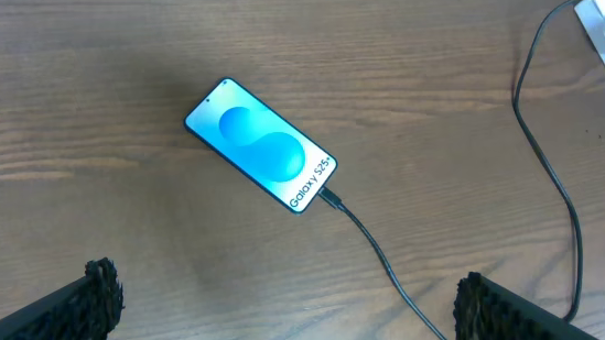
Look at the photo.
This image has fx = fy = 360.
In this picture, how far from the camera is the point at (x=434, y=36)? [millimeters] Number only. 480
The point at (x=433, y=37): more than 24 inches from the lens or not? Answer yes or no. No
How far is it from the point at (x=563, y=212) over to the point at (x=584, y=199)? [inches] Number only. 1.5
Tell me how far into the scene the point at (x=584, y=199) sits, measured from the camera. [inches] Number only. 17.7
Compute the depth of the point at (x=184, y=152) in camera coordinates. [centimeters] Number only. 36.4
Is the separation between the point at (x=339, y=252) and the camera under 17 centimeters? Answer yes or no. No
